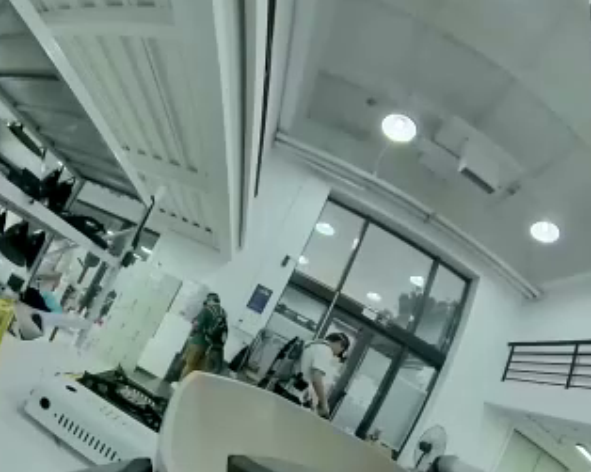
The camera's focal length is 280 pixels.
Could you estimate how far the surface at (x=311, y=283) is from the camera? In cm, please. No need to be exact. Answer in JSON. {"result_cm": 486}
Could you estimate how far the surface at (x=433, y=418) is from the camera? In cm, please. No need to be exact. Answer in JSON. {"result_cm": 471}
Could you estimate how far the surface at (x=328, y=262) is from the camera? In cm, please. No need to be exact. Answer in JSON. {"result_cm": 509}
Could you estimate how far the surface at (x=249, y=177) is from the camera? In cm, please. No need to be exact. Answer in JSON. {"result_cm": 295}
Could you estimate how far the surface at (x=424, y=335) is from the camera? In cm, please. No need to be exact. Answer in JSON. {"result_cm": 524}
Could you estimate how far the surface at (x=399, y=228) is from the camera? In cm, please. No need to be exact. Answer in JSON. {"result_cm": 548}
